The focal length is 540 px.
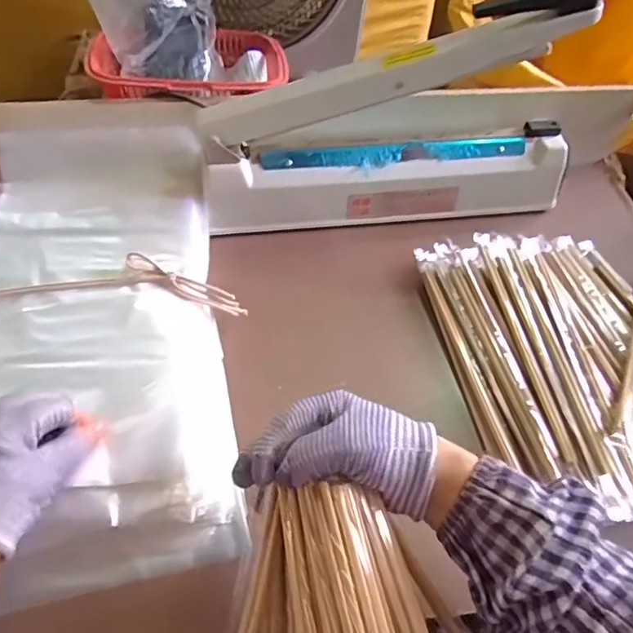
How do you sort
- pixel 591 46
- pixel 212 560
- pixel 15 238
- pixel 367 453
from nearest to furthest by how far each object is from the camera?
pixel 367 453 < pixel 212 560 < pixel 15 238 < pixel 591 46

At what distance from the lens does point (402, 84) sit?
0.515m

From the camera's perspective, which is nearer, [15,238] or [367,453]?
[367,453]

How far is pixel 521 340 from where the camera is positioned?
508mm

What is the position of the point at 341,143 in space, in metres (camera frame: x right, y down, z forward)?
(0.027, -0.188, 0.585)

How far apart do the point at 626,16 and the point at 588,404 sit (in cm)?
73.5

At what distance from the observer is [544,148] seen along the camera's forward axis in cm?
59.4

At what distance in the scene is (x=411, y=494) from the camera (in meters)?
0.330

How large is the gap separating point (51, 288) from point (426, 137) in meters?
0.419

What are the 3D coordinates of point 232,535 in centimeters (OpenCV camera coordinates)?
(-6.5, 17.1, 42.1)

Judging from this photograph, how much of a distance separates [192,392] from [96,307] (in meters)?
0.119

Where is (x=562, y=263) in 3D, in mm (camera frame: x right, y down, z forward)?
(261, -57, 574)

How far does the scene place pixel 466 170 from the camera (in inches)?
23.36

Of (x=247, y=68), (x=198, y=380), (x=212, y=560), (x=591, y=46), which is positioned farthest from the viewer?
(x=591, y=46)

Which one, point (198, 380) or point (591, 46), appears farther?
point (591, 46)

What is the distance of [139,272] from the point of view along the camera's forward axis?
50.5cm

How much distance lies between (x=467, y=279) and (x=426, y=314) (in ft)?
0.180

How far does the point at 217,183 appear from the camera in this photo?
1.836 feet

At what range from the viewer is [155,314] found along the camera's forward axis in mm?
486

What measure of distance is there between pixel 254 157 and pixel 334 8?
260 mm

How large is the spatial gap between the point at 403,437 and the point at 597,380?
0.818 feet

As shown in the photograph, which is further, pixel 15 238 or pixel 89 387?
pixel 15 238

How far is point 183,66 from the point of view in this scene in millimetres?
612
